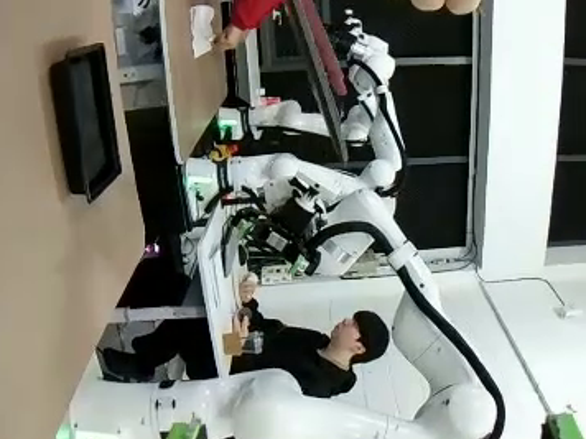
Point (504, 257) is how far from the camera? From the lens, point (504, 257) is about 200.8 in away.
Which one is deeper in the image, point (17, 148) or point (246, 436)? Of the two, point (246, 436) and point (17, 148), the farther is point (246, 436).
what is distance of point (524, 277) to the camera The z-distance from the camera to point (524, 277) is 202.9 in.
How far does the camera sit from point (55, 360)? The camera sees point (55, 360) at a depth of 24.6 in.
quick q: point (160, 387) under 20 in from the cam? no
